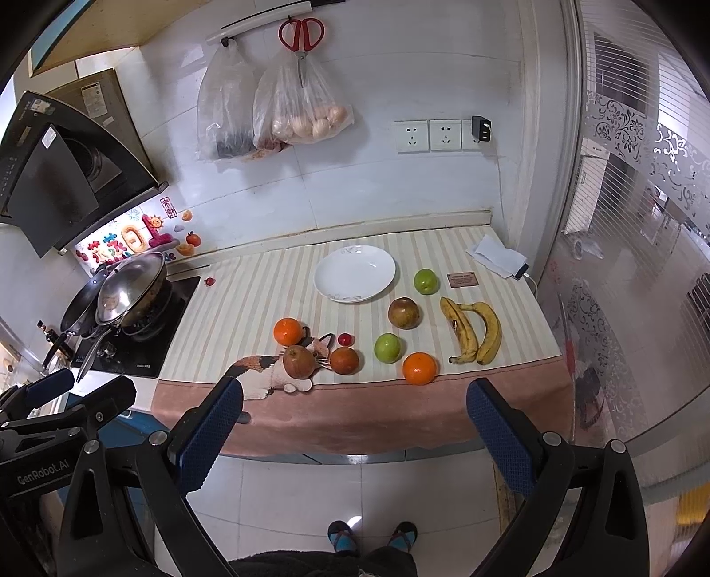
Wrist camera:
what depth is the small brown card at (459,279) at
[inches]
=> 25
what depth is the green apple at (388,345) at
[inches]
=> 20
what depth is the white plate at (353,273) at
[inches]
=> 28
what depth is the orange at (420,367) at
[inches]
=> 18
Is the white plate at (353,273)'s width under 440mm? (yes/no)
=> yes
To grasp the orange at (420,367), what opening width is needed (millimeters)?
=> 63
